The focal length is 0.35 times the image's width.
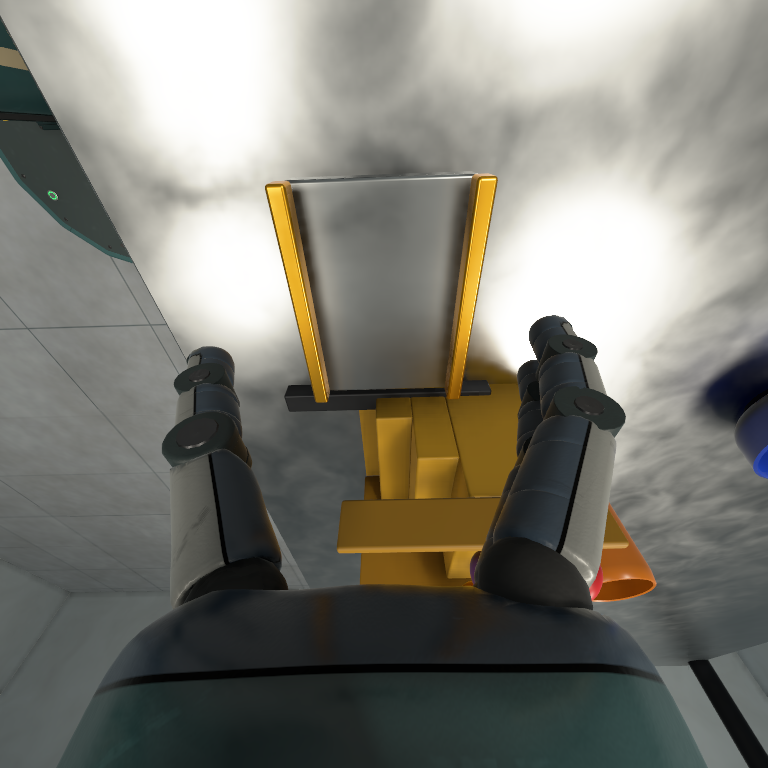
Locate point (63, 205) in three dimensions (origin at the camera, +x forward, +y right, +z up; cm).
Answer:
(73.3, -78.0, 43.5)

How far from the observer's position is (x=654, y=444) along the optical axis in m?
0.33

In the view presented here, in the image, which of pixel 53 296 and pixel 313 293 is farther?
pixel 53 296

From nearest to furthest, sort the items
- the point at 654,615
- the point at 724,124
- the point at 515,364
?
1. the point at 724,124
2. the point at 515,364
3. the point at 654,615

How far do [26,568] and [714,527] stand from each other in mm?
4719

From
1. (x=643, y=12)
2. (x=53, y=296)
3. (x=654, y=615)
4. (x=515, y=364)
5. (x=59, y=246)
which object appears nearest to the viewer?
(x=643, y=12)

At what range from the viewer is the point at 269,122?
15.8cm

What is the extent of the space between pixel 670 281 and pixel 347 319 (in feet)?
0.75

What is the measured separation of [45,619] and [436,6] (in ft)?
16.62

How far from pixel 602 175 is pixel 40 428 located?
243.0 cm

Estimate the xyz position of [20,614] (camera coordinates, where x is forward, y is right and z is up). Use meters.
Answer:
(2.777, -3.356, -2.128)

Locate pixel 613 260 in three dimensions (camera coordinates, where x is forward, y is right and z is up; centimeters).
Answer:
(20.4, 15.5, 8.4)

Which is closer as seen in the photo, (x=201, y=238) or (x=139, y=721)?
(x=139, y=721)

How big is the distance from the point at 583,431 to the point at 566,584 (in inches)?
1.26

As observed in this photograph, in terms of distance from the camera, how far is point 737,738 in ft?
3.25

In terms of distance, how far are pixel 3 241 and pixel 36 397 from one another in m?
0.81

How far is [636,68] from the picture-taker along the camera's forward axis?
0.479 feet

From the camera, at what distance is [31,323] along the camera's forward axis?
3.943 ft

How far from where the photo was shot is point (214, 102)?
0.15 meters

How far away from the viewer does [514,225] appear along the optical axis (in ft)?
0.62

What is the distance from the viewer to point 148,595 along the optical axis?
10.390 feet

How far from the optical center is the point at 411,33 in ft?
0.46

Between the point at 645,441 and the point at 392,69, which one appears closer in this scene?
the point at 392,69
